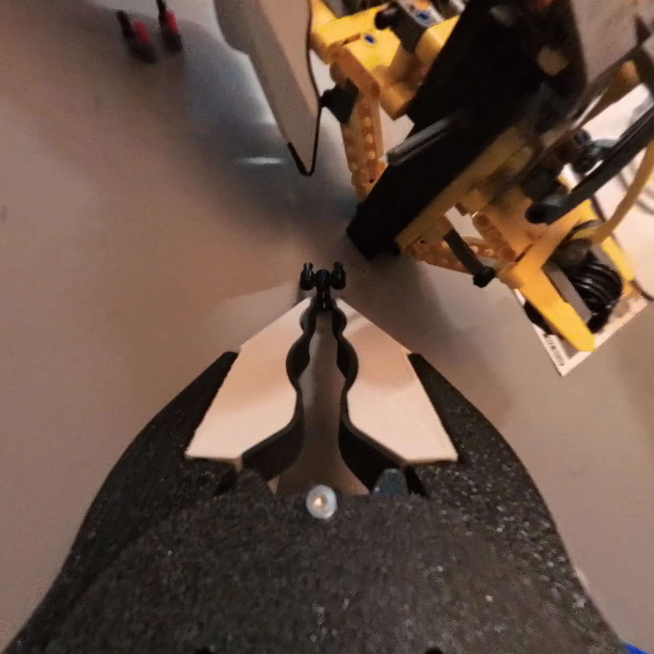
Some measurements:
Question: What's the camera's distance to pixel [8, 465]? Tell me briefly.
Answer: Roughly 10.8 centimeters from the viewpoint.

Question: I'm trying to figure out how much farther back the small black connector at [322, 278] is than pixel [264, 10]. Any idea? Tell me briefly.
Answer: by 5.8 centimeters

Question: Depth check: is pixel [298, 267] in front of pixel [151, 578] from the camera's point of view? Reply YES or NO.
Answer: NO.

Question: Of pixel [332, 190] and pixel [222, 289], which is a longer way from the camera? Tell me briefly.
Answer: Pixel [332, 190] is further.

